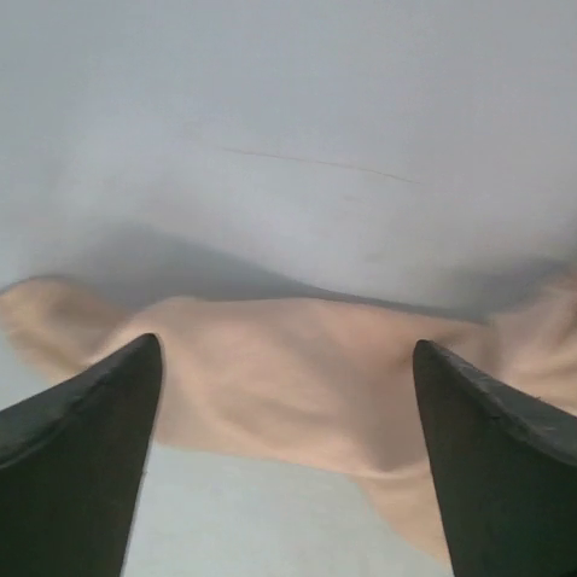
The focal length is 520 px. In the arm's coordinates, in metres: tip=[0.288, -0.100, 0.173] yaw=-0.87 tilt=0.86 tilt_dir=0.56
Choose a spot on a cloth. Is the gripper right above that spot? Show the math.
Cloth: at (287, 389)
Going straight down, the gripper lands at: (251, 317)
Offset right in the image ≈ 0.019 m
Offset up in the image ≈ -0.038 m
Image right, in the arm's axes = (cos(yaw), sin(yaw)) = (cos(-0.87), sin(-0.87)) = (0.645, -0.764)
Image up, in the arm's axes = (-sin(yaw), cos(yaw)) = (0.764, 0.645)
Move = offset right · image right + offset up · image up = 0.019 · (0.645, -0.764) + (-0.038) · (0.764, 0.645) = (-0.017, -0.039) m
Target = tip + move = (0.288, -0.100) + (-0.017, -0.039) = (0.271, -0.139) m
Length of the move = √((-0.017)² + (-0.039)²) = 0.043 m
Lined up (within 0.02 m)? 0.043 ≥ 0.02, so no
